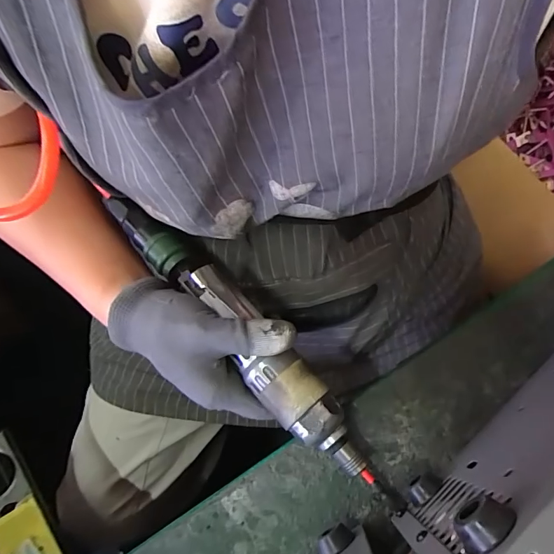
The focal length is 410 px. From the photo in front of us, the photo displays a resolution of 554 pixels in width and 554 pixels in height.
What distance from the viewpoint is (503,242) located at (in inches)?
20.17

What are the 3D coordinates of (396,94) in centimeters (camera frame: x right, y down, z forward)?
(5.9, -8.4, 20.4)

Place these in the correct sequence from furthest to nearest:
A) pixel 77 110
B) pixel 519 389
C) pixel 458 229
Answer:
pixel 458 229 > pixel 519 389 > pixel 77 110

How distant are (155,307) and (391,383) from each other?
0.578 ft

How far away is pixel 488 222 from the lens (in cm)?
52.3

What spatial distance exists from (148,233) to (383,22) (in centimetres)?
21.0

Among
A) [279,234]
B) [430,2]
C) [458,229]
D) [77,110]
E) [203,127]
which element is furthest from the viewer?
[458,229]

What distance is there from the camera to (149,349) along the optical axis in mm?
287

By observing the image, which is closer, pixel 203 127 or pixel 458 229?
pixel 203 127

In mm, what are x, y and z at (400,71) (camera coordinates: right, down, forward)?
(58, -91, 196)

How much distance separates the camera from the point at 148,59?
20.5 cm

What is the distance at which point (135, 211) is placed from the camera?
1.069ft

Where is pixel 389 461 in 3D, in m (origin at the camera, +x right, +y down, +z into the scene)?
(0.083, 0.137, 0.276)

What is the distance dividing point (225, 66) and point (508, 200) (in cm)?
46.0

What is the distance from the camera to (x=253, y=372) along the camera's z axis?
27.6cm

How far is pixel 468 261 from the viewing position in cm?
44.4

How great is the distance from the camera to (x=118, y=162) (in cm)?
25.2

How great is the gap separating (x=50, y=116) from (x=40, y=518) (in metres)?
0.318

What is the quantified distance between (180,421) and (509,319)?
14.90 inches

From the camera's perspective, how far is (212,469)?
0.622 metres

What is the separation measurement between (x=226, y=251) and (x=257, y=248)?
1.08 inches

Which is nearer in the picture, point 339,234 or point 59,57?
point 59,57

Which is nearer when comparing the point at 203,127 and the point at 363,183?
the point at 203,127
